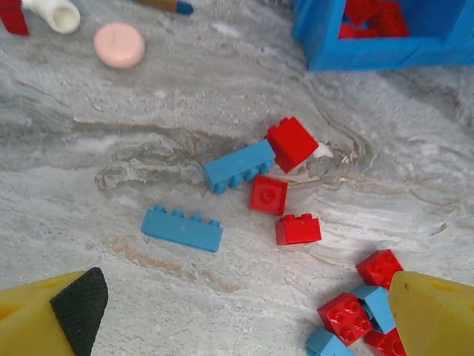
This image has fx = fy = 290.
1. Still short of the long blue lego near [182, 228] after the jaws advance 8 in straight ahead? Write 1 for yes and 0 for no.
0
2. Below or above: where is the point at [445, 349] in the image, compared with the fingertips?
below
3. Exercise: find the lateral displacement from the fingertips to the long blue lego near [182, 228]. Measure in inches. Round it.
left by 2
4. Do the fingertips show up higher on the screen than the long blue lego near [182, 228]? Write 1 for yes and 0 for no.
0
